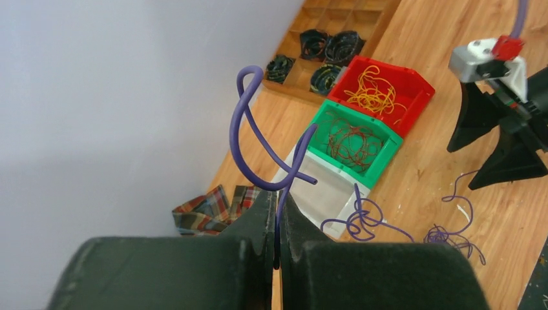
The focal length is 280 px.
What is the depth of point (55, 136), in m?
0.502
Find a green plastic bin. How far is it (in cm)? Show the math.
Pixel: (331, 109)
Edge pixels: (315, 117), (388, 163)
Size in the image = sqrt((388 - 315)^2 + (163 - 117)^2) = 86 px
Real size: about 18.3 cm
Depth = focal length * real size / size in the image = 280 * 18.3 / 86 = 59.6 cm
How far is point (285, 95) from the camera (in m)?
0.794
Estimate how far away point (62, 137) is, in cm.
51.0
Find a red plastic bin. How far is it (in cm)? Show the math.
Pixel: (415, 92)
Edge pixels: (346, 71), (422, 111)
Size in the image = sqrt((422 - 346)^2 + (111 - 71)^2) = 86 px
Real size: about 18.2 cm
Depth = focal length * real size / size in the image = 280 * 18.2 / 86 = 59.3 cm
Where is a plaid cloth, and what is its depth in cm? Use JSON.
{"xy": [204, 216], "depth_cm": 75.7}
